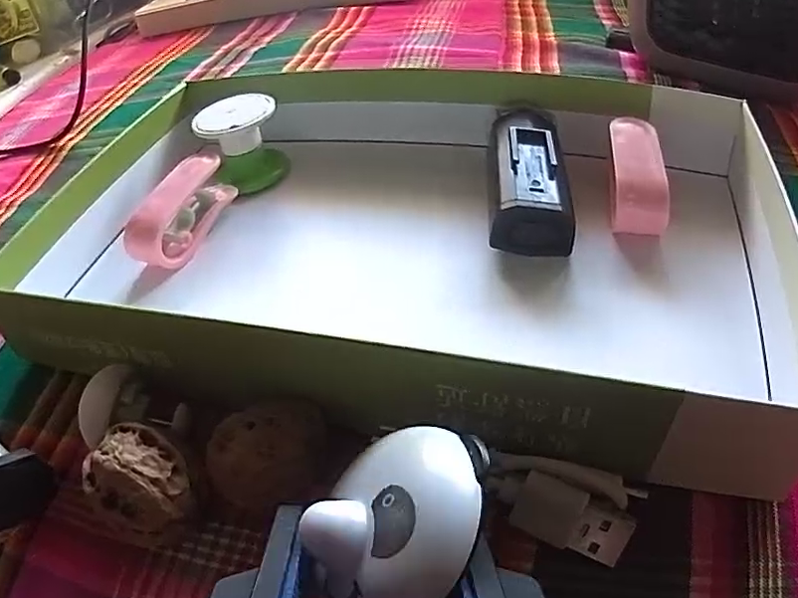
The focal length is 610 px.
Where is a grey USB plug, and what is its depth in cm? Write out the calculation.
Location: (583, 520)
Edges: (546, 545), (573, 463)
Size in pixels = sqrt((573 - 546)^2 + (545 - 463)^2) = 86 px
Real size ≈ 1.8 cm
Distance = focal length * real size / size in pixels = 610 * 1.8 / 86 = 12.8 cm
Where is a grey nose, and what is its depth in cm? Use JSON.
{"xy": [404, 530], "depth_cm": 9.8}
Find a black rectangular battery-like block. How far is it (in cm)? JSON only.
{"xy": [530, 182], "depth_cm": 18.2}
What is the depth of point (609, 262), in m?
0.182
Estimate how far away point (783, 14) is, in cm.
20.8
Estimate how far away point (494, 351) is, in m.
0.166
